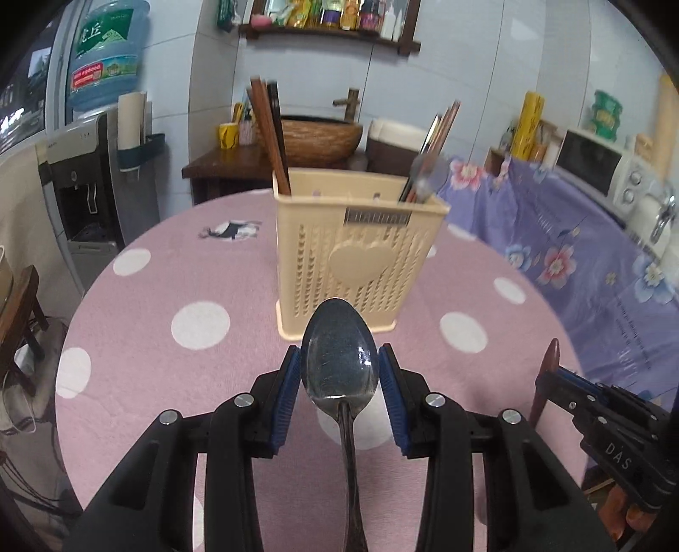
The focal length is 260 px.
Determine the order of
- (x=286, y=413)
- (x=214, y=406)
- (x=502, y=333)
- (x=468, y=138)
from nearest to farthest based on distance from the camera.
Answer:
(x=286, y=413) < (x=214, y=406) < (x=502, y=333) < (x=468, y=138)

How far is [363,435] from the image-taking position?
0.199 m

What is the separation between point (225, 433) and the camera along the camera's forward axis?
6.0 centimetres

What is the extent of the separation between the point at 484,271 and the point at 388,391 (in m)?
0.432

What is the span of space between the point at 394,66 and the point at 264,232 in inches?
40.89

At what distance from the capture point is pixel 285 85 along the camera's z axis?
887mm

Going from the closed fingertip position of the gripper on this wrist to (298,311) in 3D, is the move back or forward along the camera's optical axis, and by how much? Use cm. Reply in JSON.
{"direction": "forward", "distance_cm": 11.2}

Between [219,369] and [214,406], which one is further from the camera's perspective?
[219,369]

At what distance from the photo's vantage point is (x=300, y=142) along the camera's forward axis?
702 mm

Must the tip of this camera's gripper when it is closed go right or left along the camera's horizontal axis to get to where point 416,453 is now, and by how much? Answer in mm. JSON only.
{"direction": "right", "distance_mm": 24}

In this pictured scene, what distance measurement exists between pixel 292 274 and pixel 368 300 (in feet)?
0.276

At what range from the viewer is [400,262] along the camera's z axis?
22.8cm

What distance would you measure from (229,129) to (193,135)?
0.655 ft

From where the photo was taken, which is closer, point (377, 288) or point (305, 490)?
point (305, 490)

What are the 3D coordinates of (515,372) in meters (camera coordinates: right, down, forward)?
(0.228, 0.113, 0.268)

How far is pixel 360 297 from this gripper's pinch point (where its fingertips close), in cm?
12.2

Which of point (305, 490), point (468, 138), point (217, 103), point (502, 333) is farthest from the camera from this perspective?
point (468, 138)

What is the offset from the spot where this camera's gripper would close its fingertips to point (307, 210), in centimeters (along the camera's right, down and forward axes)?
(-2.2, -8.6, 4.2)

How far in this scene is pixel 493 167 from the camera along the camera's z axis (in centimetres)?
107.3

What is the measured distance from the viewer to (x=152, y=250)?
0.343m

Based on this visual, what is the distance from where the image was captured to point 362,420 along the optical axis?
211mm

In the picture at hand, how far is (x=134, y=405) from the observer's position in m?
0.169

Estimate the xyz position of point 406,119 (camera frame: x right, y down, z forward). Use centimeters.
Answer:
(31.0, -76.7, 100.7)

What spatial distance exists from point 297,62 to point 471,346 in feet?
4.011

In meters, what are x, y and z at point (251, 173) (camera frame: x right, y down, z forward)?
(-0.273, -0.343, 0.719)

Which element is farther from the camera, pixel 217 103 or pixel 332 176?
pixel 217 103

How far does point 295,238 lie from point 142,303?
0.239 meters
